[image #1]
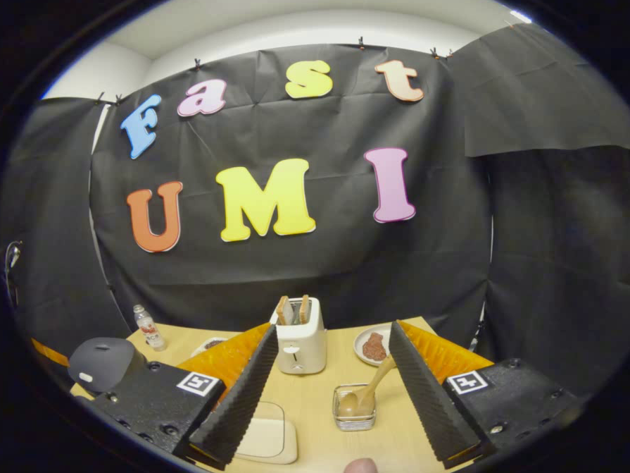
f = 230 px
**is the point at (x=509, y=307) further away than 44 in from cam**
No.

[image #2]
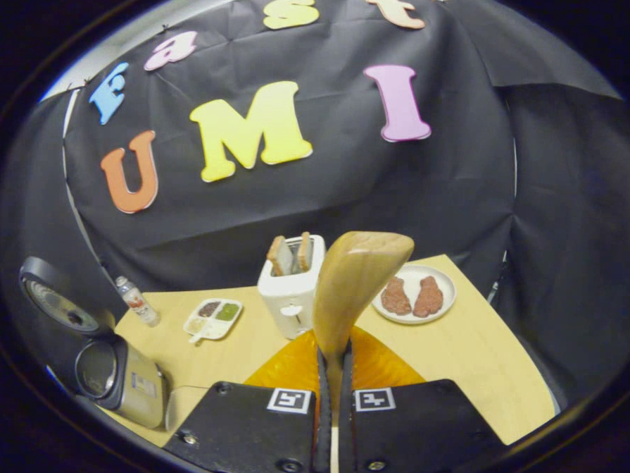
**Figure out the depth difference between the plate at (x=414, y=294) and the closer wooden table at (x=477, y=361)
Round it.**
8 in.

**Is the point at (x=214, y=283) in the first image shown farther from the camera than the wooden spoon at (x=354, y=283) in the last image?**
Yes.

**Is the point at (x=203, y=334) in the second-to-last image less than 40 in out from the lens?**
Yes.

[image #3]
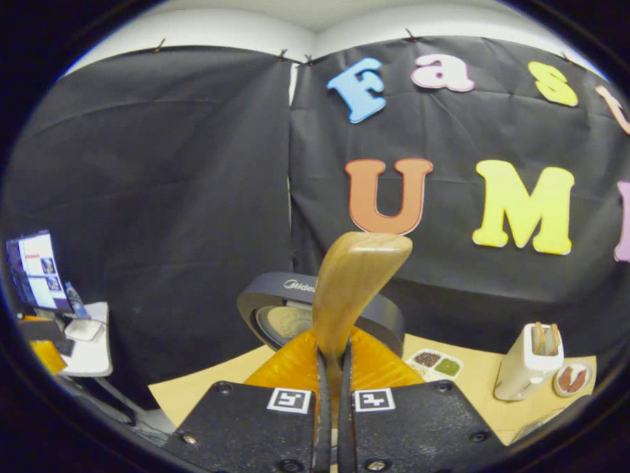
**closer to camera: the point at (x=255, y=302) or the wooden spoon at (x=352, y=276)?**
The wooden spoon at (x=352, y=276).

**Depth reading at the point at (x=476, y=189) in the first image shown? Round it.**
30 in.

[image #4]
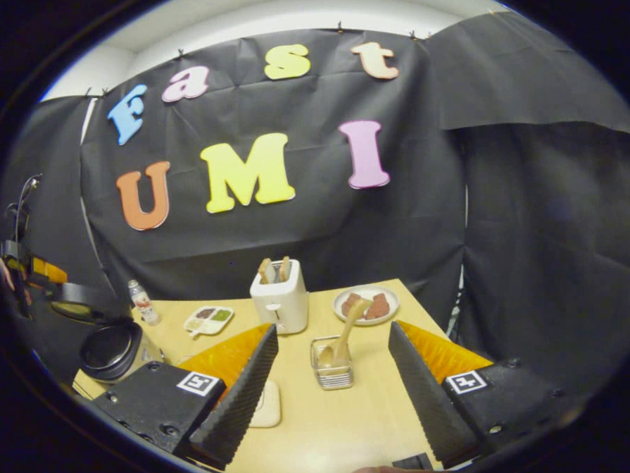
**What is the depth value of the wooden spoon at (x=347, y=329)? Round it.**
15 in.

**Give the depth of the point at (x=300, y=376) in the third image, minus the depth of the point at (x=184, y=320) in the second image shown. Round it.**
-18 in.

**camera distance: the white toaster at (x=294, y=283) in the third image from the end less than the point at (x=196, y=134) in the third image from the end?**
Yes.

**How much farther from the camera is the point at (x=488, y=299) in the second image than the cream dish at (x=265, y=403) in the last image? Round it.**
21 in.

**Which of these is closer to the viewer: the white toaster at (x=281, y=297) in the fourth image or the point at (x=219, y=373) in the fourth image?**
The point at (x=219, y=373) in the fourth image.

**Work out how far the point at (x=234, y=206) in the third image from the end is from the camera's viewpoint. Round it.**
27 in.

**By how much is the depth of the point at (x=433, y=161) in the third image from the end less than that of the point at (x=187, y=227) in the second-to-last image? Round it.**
11 in.

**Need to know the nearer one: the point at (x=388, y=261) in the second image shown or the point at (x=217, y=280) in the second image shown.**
The point at (x=388, y=261) in the second image shown.

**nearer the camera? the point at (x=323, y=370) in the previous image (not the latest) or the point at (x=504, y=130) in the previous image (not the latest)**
The point at (x=323, y=370) in the previous image (not the latest).

